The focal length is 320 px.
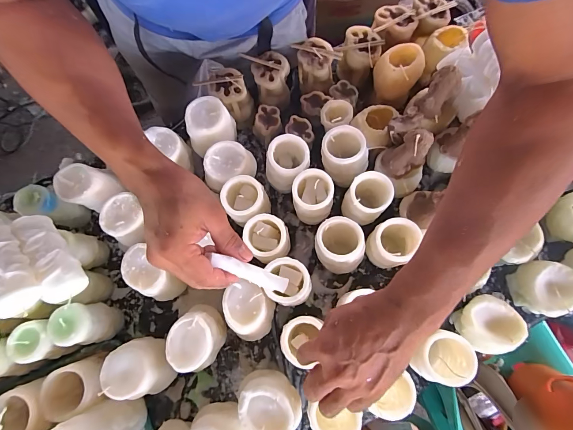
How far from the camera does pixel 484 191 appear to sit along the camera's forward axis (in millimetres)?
265

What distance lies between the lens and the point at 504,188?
25.8 centimetres

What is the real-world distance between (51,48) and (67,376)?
40.8 cm

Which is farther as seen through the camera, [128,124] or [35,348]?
[35,348]

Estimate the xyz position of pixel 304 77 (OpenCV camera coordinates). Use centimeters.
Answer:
(3.2, -24.2, 55.9)

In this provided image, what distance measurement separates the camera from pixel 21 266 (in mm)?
366

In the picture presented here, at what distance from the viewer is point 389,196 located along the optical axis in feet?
1.41

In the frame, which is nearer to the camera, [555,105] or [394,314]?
[555,105]

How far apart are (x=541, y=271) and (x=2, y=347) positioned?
717 mm

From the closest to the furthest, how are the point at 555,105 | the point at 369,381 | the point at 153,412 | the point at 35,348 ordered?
the point at 555,105
the point at 369,381
the point at 35,348
the point at 153,412

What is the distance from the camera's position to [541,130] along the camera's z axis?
23.9cm

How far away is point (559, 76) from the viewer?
0.23 m

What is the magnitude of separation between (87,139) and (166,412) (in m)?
0.40

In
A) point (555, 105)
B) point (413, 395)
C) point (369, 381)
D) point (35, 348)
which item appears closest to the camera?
point (555, 105)

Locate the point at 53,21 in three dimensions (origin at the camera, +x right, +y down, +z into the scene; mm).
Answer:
(-230, -191, 313)

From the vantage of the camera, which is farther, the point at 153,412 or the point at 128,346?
the point at 153,412

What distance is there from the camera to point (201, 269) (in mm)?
297

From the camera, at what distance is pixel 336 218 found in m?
0.43

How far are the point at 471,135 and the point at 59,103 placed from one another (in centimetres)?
39.7

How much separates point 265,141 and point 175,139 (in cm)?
15.6

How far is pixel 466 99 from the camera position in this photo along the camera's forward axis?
0.46 m

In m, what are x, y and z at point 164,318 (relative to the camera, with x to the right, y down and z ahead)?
(-0.197, 0.168, 0.513)

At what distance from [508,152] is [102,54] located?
0.41 metres
